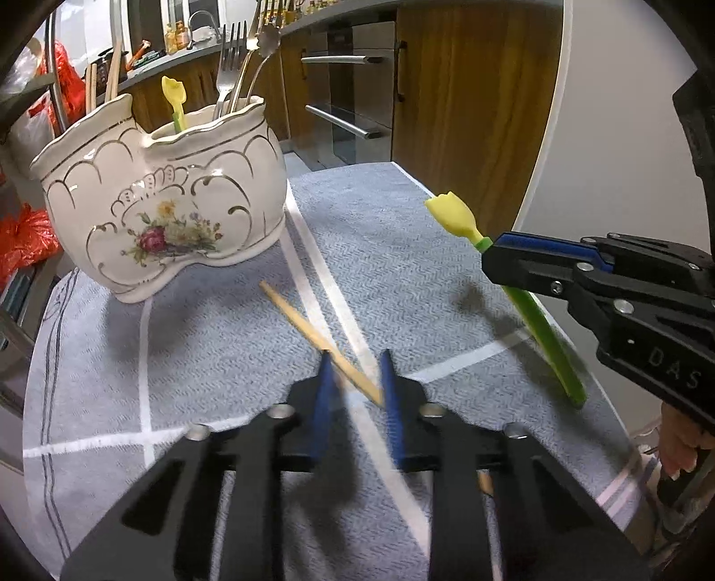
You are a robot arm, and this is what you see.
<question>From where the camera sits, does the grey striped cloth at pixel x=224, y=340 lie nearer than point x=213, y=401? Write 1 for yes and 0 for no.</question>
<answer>0</answer>
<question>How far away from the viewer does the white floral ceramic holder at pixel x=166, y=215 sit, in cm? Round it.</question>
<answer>13 centimeters</answer>
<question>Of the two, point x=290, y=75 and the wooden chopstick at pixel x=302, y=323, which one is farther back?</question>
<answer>point x=290, y=75</answer>
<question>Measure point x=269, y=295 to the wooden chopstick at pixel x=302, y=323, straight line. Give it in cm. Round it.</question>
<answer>3 centimeters</answer>
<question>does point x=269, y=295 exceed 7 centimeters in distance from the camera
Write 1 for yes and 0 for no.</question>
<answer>1</answer>
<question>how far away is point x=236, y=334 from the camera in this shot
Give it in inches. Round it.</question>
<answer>6 inches</answer>
